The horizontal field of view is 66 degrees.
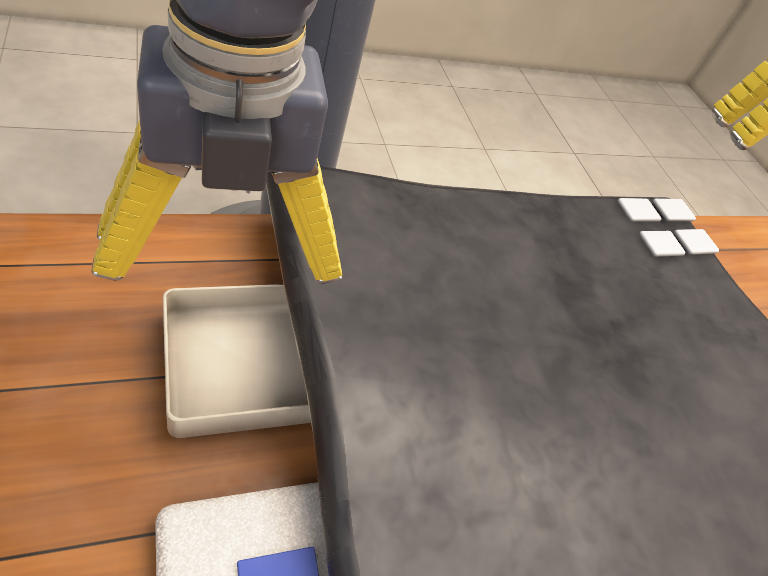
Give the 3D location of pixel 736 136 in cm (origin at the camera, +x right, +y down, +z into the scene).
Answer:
(28.4, -12.2, 47.7)

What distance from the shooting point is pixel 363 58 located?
2.40 metres

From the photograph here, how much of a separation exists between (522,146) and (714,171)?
2.998ft

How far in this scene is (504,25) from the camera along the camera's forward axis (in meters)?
2.50

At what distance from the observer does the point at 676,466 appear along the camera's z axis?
514mm

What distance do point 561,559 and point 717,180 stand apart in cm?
250.7

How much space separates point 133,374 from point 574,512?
0.38 meters

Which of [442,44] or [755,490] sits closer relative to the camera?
[755,490]

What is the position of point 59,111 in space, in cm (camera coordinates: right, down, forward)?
(-97.5, -53.0, 177.7)

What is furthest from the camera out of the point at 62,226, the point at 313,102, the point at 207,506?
the point at 62,226

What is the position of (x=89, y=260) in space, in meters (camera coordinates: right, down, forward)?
(-0.281, -0.026, 0.564)

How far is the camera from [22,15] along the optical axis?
6.622 ft

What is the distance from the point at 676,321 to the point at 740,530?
0.23 metres

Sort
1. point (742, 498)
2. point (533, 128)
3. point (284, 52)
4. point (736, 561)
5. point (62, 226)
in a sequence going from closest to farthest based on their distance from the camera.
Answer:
point (284, 52), point (736, 561), point (742, 498), point (62, 226), point (533, 128)

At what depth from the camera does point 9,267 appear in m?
0.54

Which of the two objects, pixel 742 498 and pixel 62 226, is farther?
pixel 62 226

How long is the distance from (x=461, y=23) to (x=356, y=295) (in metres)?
2.24

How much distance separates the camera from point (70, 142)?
170.8 cm

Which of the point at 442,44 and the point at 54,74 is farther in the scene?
the point at 442,44

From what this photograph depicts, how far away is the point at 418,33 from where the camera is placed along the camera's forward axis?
2432 mm

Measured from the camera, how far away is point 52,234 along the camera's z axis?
1.878 ft

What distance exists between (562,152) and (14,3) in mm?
2015

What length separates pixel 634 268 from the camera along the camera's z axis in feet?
2.31
